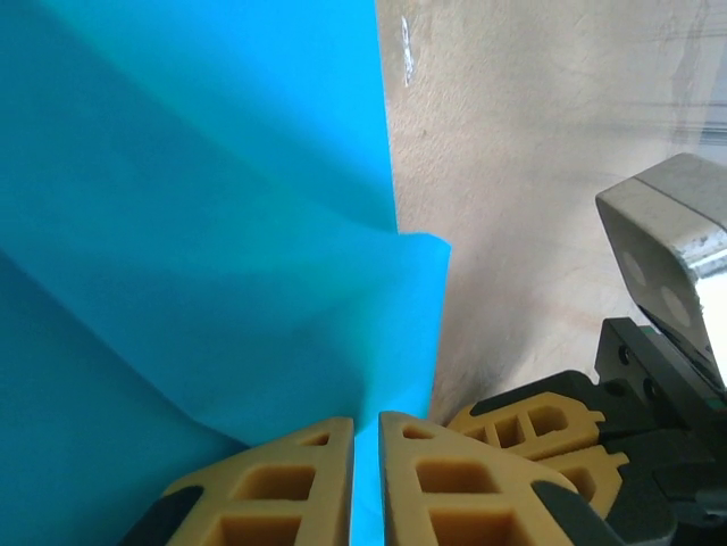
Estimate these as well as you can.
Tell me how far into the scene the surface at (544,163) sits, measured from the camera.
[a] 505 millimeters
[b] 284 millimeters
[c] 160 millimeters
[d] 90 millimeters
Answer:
[c] 160 millimeters
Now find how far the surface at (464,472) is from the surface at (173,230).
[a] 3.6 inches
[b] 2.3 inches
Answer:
[b] 2.3 inches
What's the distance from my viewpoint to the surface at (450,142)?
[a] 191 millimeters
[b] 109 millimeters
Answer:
[b] 109 millimeters
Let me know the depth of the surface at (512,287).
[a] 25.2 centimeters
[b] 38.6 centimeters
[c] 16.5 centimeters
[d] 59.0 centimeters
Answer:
[c] 16.5 centimeters
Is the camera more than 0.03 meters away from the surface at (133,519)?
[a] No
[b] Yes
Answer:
[b] Yes
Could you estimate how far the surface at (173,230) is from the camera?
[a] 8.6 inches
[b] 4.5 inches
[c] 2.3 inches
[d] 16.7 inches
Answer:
[c] 2.3 inches
